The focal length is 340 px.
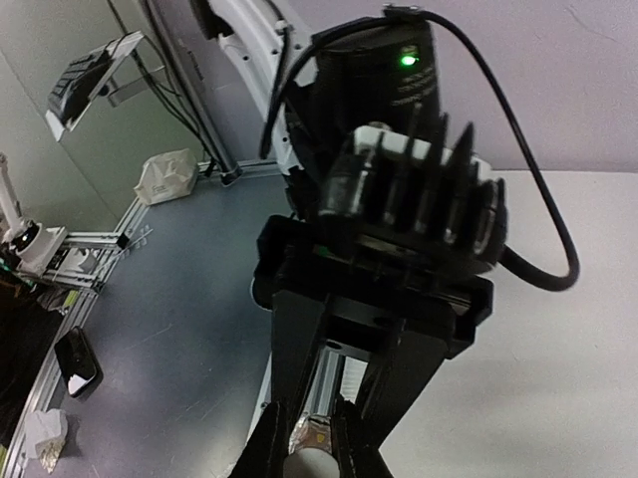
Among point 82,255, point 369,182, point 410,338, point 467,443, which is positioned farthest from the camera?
point 82,255

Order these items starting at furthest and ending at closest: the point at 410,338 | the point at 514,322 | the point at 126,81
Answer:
the point at 126,81
the point at 514,322
the point at 410,338

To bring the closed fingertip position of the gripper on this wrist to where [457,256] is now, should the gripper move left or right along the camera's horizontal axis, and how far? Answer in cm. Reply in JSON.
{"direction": "right", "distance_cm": 2.3}

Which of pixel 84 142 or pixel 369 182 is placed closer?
pixel 369 182

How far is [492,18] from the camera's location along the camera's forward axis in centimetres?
37.8

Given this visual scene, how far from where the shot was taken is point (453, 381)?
354 millimetres

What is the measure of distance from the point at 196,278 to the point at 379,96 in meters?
0.495

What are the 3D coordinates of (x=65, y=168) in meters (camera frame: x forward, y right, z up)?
(1.340, -1.189, 0.343)

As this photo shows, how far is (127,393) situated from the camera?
441 mm

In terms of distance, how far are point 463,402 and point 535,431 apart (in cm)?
9.6

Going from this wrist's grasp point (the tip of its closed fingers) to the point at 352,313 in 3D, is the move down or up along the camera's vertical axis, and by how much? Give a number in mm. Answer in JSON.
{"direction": "up", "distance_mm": 23}

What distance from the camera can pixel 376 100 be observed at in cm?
14.0

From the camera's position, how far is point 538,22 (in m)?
0.355

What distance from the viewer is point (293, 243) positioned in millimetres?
137

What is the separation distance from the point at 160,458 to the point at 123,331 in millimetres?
246

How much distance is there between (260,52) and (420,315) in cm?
23.5

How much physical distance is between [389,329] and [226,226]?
1.774 ft

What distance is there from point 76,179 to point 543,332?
182.2cm

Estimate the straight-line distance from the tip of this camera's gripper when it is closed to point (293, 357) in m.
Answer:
0.026

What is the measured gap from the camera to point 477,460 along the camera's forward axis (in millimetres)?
286

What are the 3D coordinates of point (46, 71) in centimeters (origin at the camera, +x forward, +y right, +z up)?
(98.6, -107.7, 68.5)

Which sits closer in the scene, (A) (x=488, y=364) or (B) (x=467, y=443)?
(B) (x=467, y=443)

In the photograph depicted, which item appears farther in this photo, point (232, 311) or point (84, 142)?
point (84, 142)

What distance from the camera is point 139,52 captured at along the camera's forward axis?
0.524 meters

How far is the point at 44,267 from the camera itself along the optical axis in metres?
0.701

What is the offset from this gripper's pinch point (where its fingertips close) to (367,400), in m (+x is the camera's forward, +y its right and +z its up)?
(0.019, 0.018, -0.006)

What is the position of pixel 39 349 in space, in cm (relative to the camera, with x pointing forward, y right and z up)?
(60.3, -64.0, -25.6)
